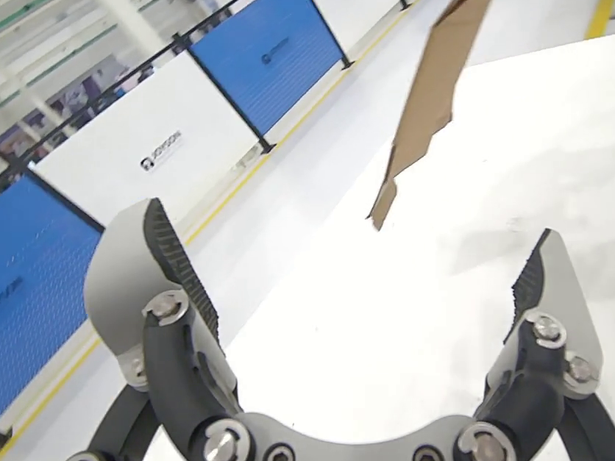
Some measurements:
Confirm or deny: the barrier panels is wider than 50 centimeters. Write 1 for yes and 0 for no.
1
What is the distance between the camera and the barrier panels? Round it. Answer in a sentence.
The camera sees the barrier panels at a depth of 313 centimeters.
